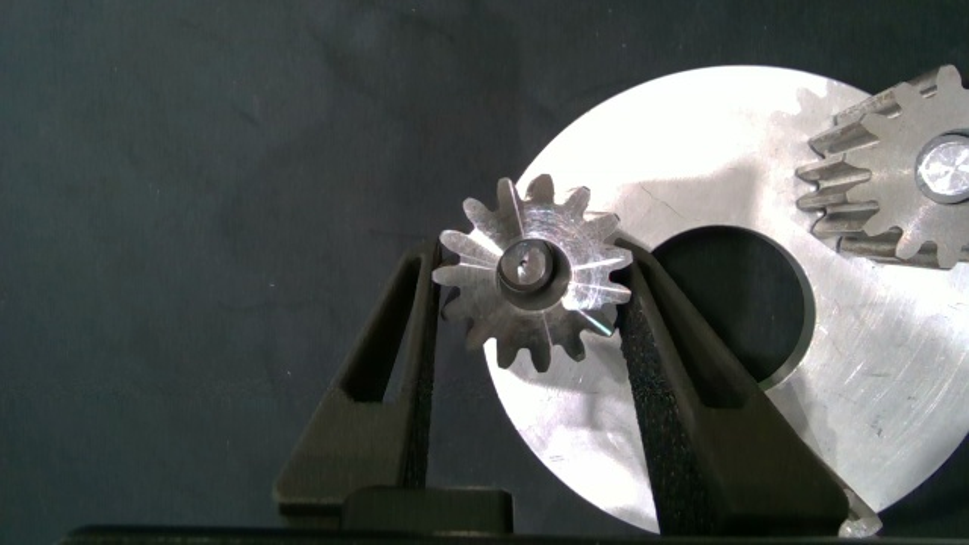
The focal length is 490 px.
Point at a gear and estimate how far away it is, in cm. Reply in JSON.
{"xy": [530, 273], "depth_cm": 10.4}
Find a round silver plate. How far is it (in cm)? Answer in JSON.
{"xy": [685, 152], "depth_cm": 13.4}
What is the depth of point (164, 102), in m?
0.18
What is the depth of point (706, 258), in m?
0.14
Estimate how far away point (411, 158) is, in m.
0.16
